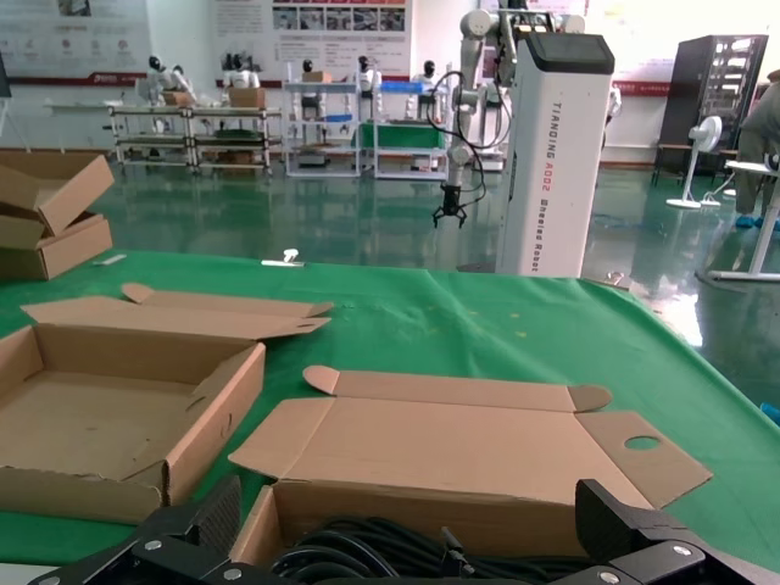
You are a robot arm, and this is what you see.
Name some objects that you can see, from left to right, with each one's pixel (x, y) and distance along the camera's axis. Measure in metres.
- open cardboard box: [46, 229]; 0.691 m
- open cardboard box: [111, 408]; 0.434 m
- white metal shelf: [301, 151]; 5.388 m
- black cable bundle: [344, 546]; 0.268 m
- white metal shelf: [438, 160]; 5.380 m
- open cardboard box: [499, 464]; 0.341 m
- white wheeled robot: [560, 84]; 1.466 m
- white fan: [706, 135]; 4.028 m
- black server rack: [712, 74]; 4.889 m

